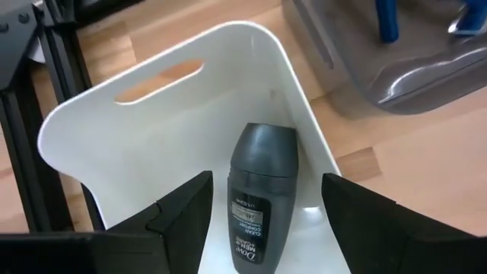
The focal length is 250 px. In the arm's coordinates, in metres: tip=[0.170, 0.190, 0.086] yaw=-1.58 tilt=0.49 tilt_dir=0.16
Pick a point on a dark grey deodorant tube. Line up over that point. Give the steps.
Dark grey deodorant tube: pixel (262, 176)
Where the gripper would land: (268, 180)
Offset right in the image ≈ -0.003 m
Offset up in the image ≈ 0.002 m
Image right, in the arm's axes = (cos(yaw), sin(yaw)) = (cos(-1.58), sin(-1.58)) = (-0.009, -1.000)
Image up, in the arm's axes = (-sin(yaw), cos(yaw)) = (1.000, -0.009)
Move = offset right · image right + offset up · image up = -0.003 · (-0.009, -1.000) + 0.002 · (1.000, -0.009) = (0.002, 0.003) m
Target = tip + move = (0.170, 0.190) + (0.002, 0.003) = (0.172, 0.193) m
Distance to move = √(0.002² + 0.003²) = 0.004 m
Lined up already (within 0.02 m)? 0.004 < 0.02, so yes
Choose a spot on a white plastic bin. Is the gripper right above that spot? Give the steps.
White plastic bin: pixel (134, 147)
Where the gripper would land: (268, 180)
Offset right in the image ≈ -0.107 m
Offset up in the image ≈ 0.024 m
Image right, in the arm's axes = (cos(yaw), sin(yaw)) = (cos(-1.58), sin(-1.58)) = (-0.009, -1.000)
Image up, in the arm's axes = (-sin(yaw), cos(yaw)) = (1.000, -0.009)
Move = offset right · image right + offset up · image up = -0.107 · (-0.009, -1.000) + 0.024 · (1.000, -0.009) = (0.025, 0.107) m
Target = tip + move = (0.170, 0.190) + (0.025, 0.107) = (0.195, 0.297) m
Distance to move = √(0.025² + 0.107²) = 0.110 m
Lined up (within 0.02 m)? 0.110 ≥ 0.02, so no
